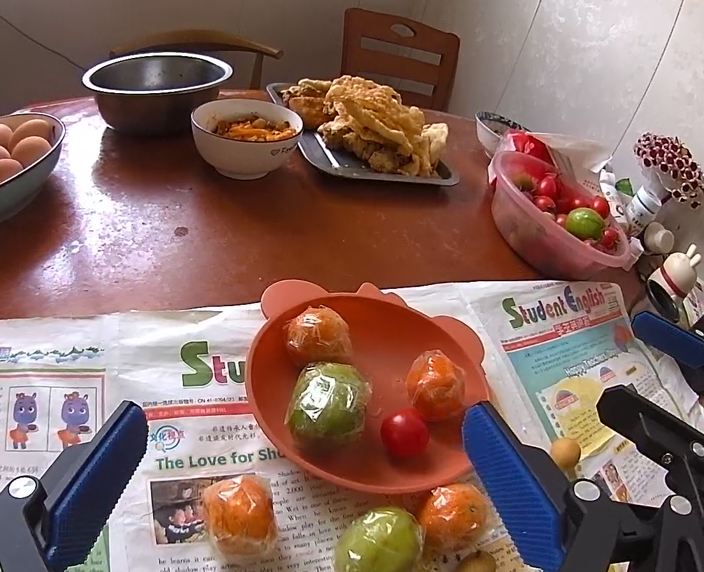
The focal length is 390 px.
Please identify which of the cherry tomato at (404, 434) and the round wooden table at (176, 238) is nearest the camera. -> The cherry tomato
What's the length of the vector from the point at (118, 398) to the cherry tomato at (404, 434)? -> 16.8 cm
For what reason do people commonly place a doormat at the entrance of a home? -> People place a doormat there so that dirt and moisture may be wiped from shoes before entering.
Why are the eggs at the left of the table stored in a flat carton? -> They are in a bowl, not a carton.
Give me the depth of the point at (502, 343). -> 32.1 cm
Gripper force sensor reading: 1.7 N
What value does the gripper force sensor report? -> The gripper force sensor reports 1.7 N.
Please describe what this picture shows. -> The picture shows a wooden dining table partly covered with newspapers, on which fruit lies in and around a shallow dish between robotic gripper fingers, with containers of food further back.
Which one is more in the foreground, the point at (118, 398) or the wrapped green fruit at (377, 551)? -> The wrapped green fruit at (377, 551)
